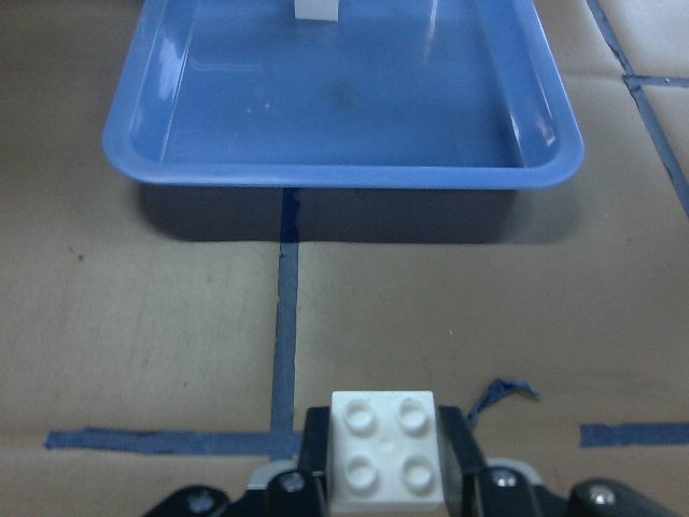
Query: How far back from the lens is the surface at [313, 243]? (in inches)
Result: 10.8 inches
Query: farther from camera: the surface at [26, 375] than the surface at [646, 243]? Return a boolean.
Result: False
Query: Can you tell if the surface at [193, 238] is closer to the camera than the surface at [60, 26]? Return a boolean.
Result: True
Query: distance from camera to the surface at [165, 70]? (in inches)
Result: 12.7 inches
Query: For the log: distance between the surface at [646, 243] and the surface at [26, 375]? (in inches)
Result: 13.0 inches
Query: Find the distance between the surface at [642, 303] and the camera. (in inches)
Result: 10.3 inches
